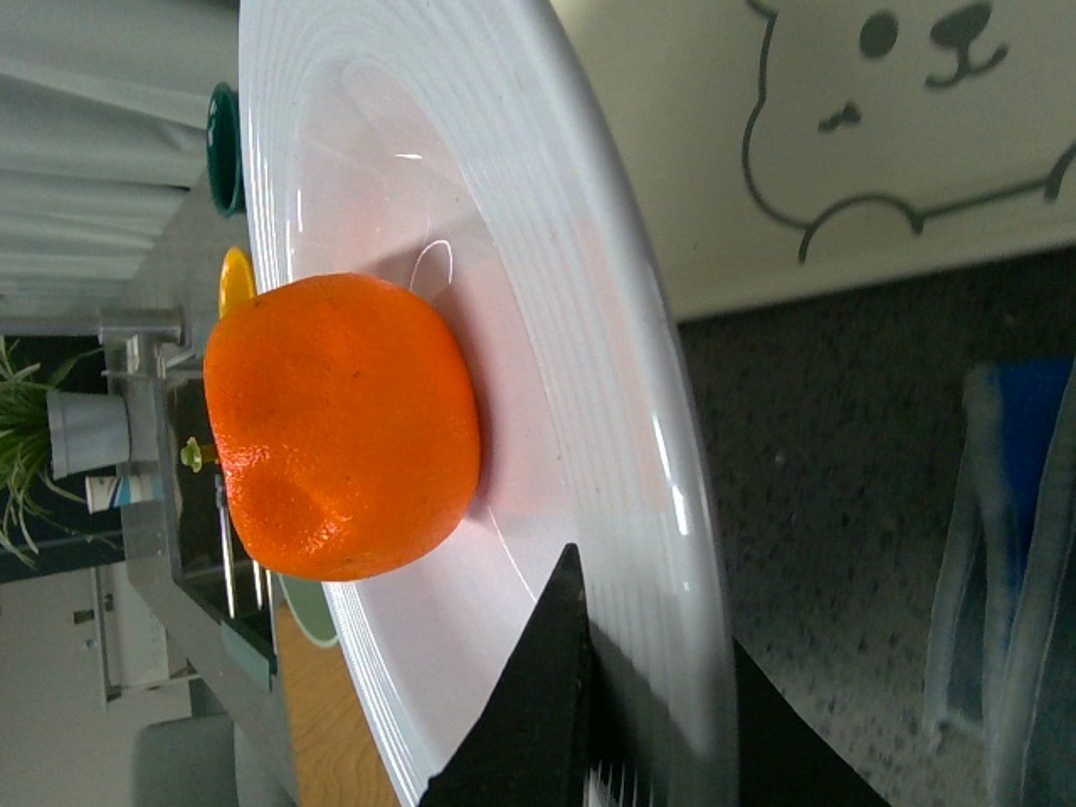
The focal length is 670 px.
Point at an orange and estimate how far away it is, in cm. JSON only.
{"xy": [340, 426], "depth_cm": 13.9}
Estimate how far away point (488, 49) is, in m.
0.065
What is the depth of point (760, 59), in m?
0.185
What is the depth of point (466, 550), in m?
0.188
